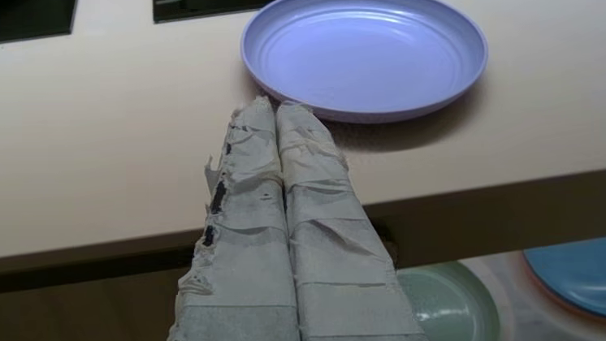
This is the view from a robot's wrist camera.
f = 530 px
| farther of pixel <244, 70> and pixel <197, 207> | pixel <244, 70> |
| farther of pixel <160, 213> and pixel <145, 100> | pixel <145, 100> |
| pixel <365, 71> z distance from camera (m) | 0.445 |
